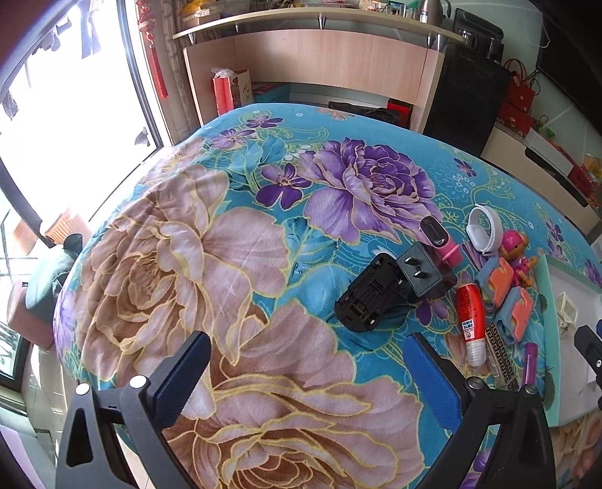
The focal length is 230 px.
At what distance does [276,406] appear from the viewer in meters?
0.15

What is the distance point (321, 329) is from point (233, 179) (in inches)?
7.99

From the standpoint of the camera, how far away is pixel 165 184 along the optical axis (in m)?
0.25

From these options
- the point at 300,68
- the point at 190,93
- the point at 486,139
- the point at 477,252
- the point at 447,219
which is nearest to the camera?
the point at 477,252

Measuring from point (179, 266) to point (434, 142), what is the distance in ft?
1.49

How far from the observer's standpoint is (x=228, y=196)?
9.83 inches

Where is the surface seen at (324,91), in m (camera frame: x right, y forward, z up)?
(0.133, 1.308, 1.248)

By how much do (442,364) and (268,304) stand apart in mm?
141

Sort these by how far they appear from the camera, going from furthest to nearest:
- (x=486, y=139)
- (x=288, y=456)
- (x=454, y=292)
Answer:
(x=486, y=139) → (x=454, y=292) → (x=288, y=456)

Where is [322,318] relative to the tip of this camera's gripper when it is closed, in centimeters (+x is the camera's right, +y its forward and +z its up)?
(1.4, 5.2, -0.8)

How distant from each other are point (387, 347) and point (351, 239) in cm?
10.9

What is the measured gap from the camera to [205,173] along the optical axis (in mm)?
266

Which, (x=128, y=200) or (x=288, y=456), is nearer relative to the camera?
(x=288, y=456)

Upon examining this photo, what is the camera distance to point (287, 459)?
0.12 metres

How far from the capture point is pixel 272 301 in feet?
0.62

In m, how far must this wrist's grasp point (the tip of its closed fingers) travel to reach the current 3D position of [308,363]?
0.05

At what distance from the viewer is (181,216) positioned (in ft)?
0.77

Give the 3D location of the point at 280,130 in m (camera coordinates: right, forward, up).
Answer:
(-0.042, 0.342, 0.229)

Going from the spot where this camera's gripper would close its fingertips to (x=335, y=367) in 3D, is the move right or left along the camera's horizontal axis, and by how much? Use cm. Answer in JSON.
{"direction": "right", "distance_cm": 2.3}

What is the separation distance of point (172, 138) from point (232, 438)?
1.58 meters

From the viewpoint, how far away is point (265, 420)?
142 mm

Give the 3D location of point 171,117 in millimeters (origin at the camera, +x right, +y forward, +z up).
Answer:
(-820, 1023, 909)

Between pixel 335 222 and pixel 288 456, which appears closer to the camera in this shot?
pixel 288 456

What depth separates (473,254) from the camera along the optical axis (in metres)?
0.22

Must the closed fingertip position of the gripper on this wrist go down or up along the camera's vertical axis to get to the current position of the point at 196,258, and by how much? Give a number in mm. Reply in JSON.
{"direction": "up", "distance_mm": 41}

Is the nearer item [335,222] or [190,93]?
[335,222]

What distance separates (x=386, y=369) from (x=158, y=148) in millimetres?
1714
